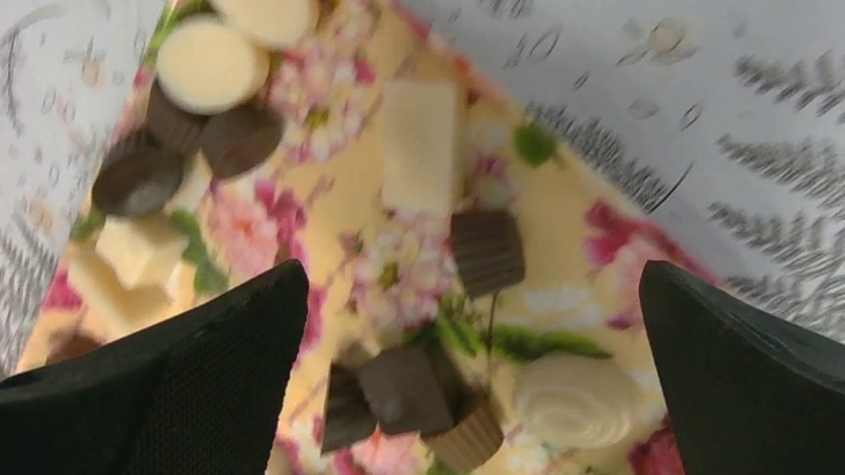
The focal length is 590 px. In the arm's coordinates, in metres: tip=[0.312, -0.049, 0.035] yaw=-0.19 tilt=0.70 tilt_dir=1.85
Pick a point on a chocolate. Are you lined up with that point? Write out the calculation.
Chocolate: pixel (483, 228)
Where the gripper would land if it went straight down: (494, 254)
Error right in the picture ≈ -0.003 m
Error up in the picture ≈ 0.006 m
Picture right, in the arm's axes = (cos(yaw), sin(yaw)) = (cos(-0.19), sin(-0.19)) = (0.982, -0.189)
Picture up, in the arm's axes = (-sin(yaw), cos(yaw)) = (0.189, 0.982)
Move = error right × picture right + error up × picture up = -0.003 × (0.982, -0.189) + 0.006 × (0.189, 0.982) = (-0.002, 0.006) m
New position = tip + move = (0.312, -0.049) + (-0.002, 0.006) = (0.310, -0.043) m
Length of the move = √((-0.002)² + 0.006²) = 0.006 m
Lined up (within 0.02 m)? 0.006 < 0.02, so yes
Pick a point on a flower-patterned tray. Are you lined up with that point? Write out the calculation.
Flower-patterned tray: pixel (299, 211)
Where the gripper would land if it went straight down: (494, 254)
Error right in the picture ≈ -0.075 m
Error up in the picture ≈ 0.002 m
Picture right, in the arm's axes = (cos(yaw), sin(yaw)) = (cos(-0.19), sin(-0.19)) = (0.982, -0.189)
Picture up, in the arm's axes = (-sin(yaw), cos(yaw)) = (0.189, 0.982)
Move = error right × picture right + error up × picture up = -0.075 × (0.982, -0.189) + 0.002 × (0.189, 0.982) = (-0.073, 0.016) m
New position = tip + move = (0.312, -0.049) + (-0.073, 0.016) = (0.239, -0.033) m
Length of the move = √((-0.073)² + 0.016²) = 0.075 m
Lined up (within 0.02 m)? 0.075 ≥ 0.02, so no
